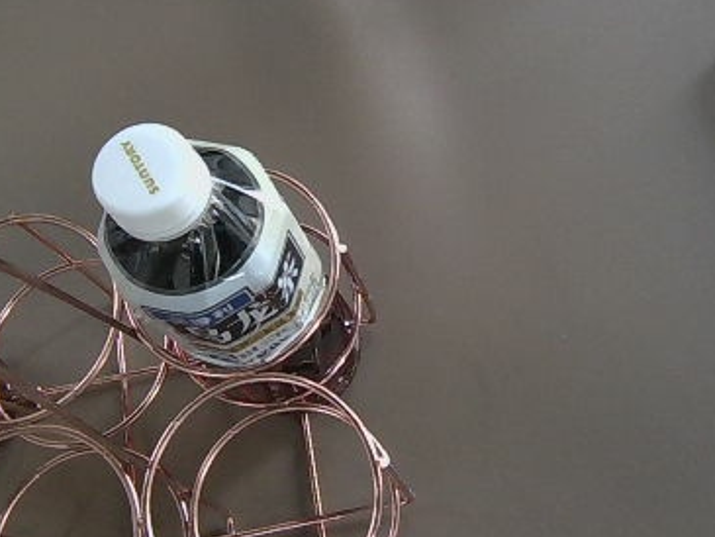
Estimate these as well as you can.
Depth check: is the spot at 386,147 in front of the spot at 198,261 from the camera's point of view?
no
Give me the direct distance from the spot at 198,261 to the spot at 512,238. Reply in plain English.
22.8 centimetres
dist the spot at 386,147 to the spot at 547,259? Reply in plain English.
About 10.6 centimetres, straight-line.
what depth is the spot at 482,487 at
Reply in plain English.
It's 42.9 centimetres away.
